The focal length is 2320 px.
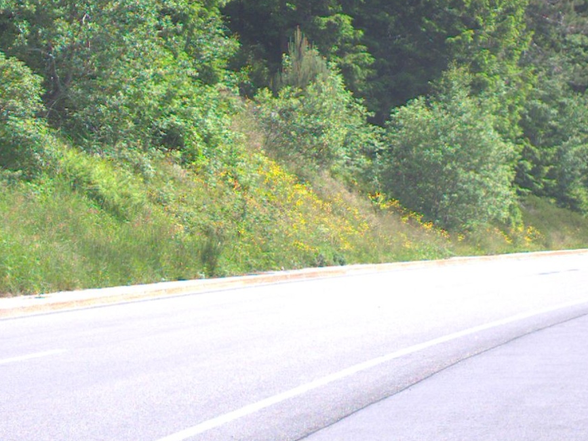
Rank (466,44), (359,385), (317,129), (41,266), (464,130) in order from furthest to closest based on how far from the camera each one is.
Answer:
(466,44)
(464,130)
(317,129)
(41,266)
(359,385)

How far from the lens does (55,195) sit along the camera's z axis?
42.9 metres

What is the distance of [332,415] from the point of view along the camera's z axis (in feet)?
49.3

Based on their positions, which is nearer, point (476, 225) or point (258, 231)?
point (258, 231)

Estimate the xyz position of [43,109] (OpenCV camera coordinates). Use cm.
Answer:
(-465, -205, 4296)

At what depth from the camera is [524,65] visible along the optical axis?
7669cm

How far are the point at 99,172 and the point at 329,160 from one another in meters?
18.6

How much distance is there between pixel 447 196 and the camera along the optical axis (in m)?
71.6

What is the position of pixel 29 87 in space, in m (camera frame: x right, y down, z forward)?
(-4.91, -2.46, 43.04)

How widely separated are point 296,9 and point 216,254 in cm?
2903

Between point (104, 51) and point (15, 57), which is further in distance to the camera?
point (104, 51)

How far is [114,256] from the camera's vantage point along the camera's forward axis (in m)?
41.5

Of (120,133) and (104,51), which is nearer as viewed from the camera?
(104,51)

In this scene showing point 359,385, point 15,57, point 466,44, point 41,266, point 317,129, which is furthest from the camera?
point 466,44

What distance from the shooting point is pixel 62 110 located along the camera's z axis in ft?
162

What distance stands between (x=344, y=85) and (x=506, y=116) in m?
7.57

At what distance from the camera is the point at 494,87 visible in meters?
74.9

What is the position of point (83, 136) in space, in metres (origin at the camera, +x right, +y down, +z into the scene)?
(-4.46, -1.76, 49.18)

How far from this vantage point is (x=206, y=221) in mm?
49636

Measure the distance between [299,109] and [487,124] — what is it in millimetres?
8753

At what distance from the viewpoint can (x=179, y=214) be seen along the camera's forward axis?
1883 inches

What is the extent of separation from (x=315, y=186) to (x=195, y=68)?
936 cm

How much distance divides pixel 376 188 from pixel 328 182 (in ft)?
23.6
